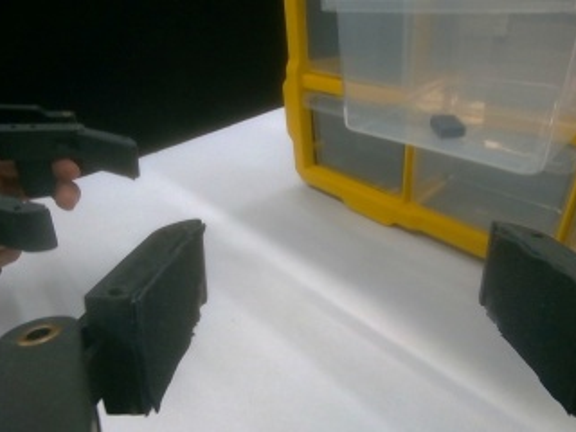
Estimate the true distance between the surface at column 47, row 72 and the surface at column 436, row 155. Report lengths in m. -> Best guess: 0.454 m.
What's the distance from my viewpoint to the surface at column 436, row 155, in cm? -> It's roughly 29.7 cm from the lens.
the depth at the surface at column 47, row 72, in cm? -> The camera is 47.5 cm from the surface at column 47, row 72.
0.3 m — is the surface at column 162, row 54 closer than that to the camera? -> Nope.
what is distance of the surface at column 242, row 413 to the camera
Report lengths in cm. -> About 21.6 cm from the camera.
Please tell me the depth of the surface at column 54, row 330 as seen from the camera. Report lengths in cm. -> Depth: 6.3 cm.
